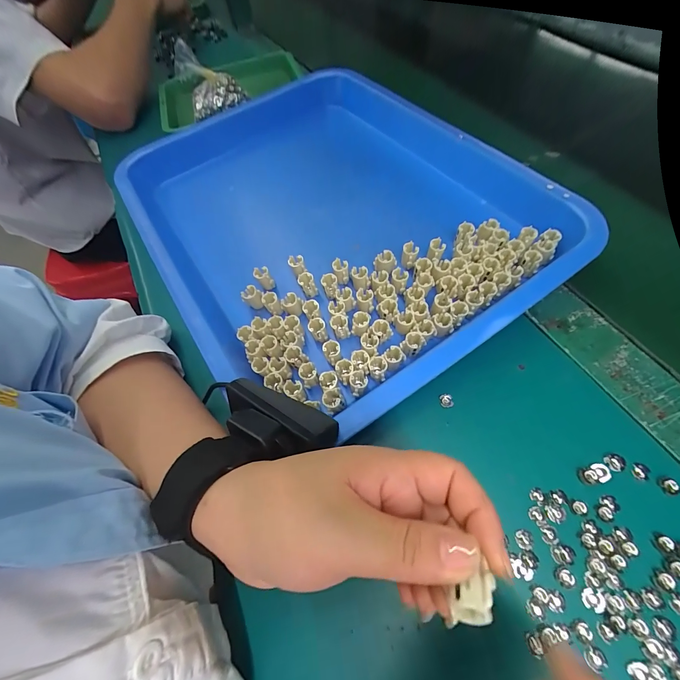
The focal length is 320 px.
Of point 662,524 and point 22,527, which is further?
point 662,524

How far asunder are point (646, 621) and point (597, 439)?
9.8 centimetres

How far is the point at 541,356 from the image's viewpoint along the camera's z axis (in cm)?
25.7

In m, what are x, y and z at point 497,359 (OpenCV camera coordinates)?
(0.127, 0.016, 0.259)

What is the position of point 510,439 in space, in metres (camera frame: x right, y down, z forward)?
(0.123, 0.072, 0.233)

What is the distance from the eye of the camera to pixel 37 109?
1.633ft

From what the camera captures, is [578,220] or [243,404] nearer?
[243,404]

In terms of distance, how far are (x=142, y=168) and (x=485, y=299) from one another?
16.50 inches

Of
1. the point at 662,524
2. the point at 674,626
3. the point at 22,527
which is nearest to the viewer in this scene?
the point at 22,527

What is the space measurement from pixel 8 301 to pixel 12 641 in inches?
7.21

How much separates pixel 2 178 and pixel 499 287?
88.2 centimetres

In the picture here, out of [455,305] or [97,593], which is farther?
[455,305]

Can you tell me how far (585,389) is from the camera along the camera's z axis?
24.1 centimetres

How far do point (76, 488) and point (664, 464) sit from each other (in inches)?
13.22

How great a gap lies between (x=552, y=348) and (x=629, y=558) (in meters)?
0.141

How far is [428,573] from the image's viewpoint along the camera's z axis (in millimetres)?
121

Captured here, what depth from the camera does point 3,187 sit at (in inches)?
24.55

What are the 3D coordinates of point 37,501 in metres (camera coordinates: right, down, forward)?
(-0.116, 0.062, 0.124)

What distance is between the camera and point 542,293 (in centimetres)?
24.4

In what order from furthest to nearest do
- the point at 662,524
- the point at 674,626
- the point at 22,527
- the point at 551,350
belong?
the point at 551,350 > the point at 662,524 > the point at 674,626 > the point at 22,527

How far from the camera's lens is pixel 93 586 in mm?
120

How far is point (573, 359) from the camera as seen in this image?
25.4 cm

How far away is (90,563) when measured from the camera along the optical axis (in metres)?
0.122
